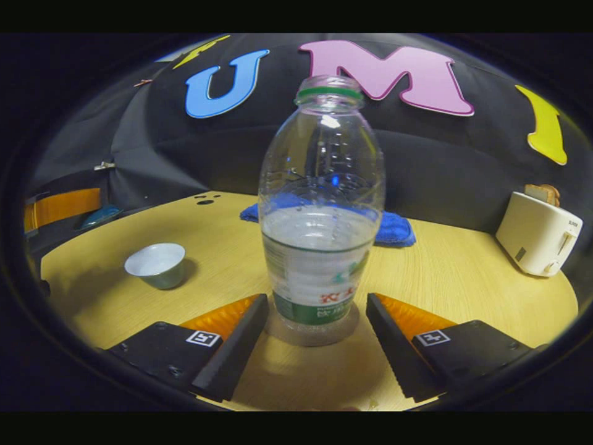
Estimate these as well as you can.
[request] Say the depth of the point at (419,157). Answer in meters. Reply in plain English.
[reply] As far as I can tell, the point at (419,157) is 0.346 m from the camera.
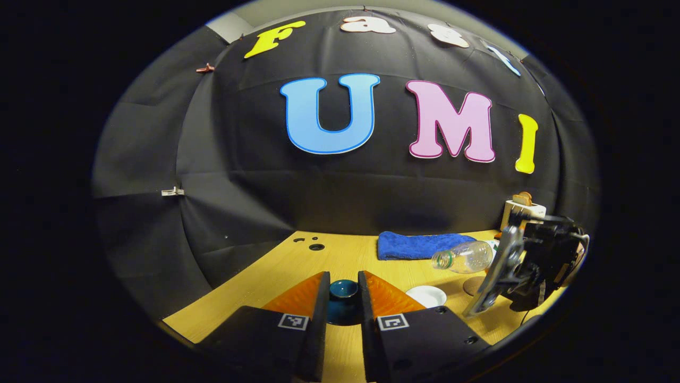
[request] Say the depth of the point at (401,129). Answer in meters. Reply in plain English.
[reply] As far as I can tell, the point at (401,129) is 0.464 m from the camera.
